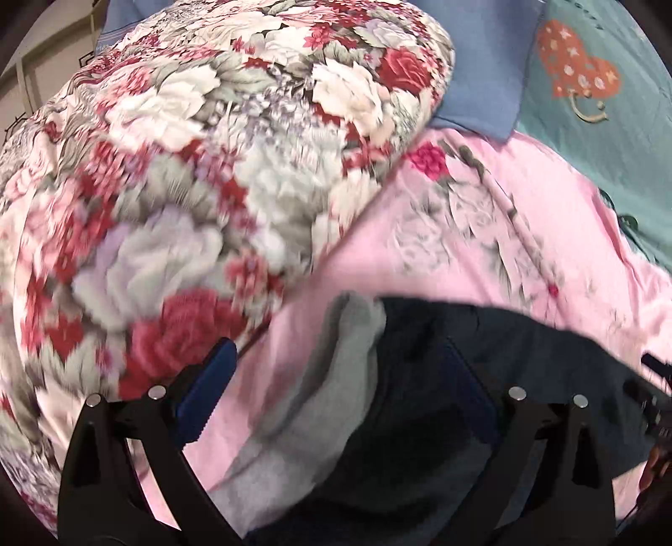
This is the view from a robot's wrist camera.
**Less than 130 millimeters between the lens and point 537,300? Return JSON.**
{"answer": false}

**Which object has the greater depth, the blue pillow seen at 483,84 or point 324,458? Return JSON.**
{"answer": "blue pillow seen at 483,84"}

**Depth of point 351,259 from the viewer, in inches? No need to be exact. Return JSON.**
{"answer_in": 8}

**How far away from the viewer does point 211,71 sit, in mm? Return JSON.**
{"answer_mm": 121}

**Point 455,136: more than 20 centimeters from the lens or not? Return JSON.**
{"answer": true}

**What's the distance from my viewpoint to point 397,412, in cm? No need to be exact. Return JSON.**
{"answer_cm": 13}

